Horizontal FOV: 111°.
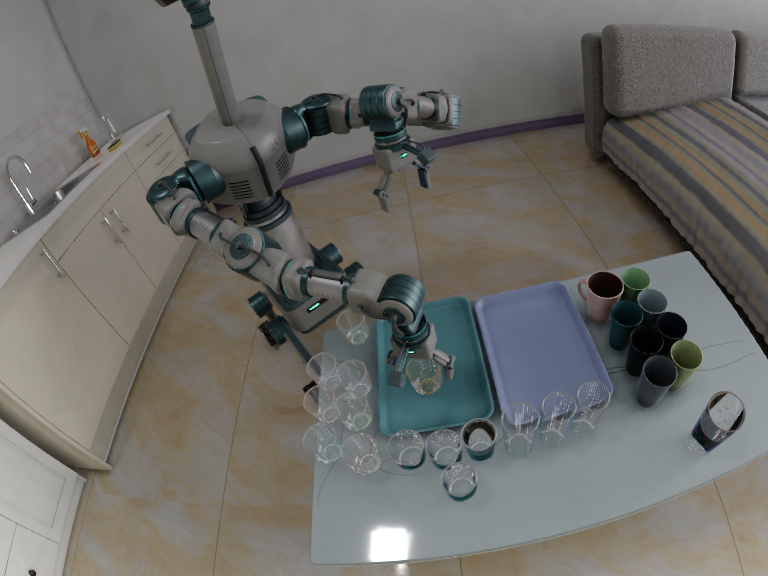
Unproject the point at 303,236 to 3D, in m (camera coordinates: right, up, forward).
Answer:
(-0.260, 0.166, 1.256)

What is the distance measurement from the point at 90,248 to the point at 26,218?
673mm

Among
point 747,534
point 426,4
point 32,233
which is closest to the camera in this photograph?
point 747,534

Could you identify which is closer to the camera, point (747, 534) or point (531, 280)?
point (747, 534)

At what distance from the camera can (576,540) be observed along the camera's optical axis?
2.764ft

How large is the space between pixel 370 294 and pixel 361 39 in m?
2.165

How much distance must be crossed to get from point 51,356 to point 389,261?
1608 millimetres

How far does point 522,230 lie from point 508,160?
0.742 metres

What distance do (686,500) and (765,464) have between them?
0.330 m

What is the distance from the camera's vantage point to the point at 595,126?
1918 millimetres

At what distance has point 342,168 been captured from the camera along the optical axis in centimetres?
274.5

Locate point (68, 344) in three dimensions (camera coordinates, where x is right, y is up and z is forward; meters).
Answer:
(-1.365, -0.244, 1.326)

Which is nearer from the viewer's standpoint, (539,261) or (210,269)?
(539,261)

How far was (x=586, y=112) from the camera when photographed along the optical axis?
6.425 ft

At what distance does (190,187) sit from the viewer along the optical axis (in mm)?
870

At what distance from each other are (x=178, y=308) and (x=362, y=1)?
2139 millimetres

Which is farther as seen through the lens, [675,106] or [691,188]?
[675,106]

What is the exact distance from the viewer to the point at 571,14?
1967 millimetres

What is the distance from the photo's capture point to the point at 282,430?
1.360 m

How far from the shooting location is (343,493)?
0.701 meters

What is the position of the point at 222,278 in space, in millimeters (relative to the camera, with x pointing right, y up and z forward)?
(-944, 56, 2189)

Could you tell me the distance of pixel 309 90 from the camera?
92.39 inches

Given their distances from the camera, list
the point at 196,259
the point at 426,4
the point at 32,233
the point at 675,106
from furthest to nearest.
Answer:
the point at 196,259 > the point at 426,4 > the point at 675,106 > the point at 32,233
